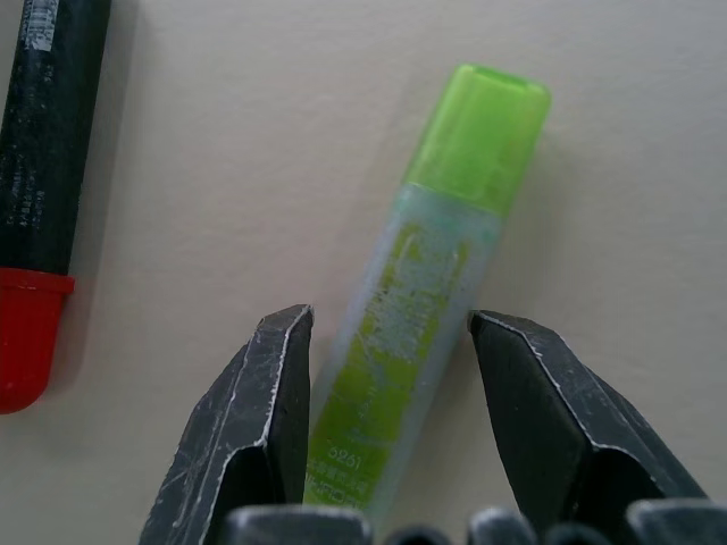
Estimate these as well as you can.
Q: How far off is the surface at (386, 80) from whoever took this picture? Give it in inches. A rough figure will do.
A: roughly 5 in
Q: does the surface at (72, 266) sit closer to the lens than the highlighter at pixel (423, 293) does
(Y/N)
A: N
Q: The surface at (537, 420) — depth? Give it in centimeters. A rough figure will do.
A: roughly 7 cm
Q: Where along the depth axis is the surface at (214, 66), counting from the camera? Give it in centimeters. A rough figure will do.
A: roughly 12 cm
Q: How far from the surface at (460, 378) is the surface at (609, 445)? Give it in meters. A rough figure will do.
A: roughly 0.05 m
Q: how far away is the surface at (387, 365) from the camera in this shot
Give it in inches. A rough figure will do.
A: roughly 4 in
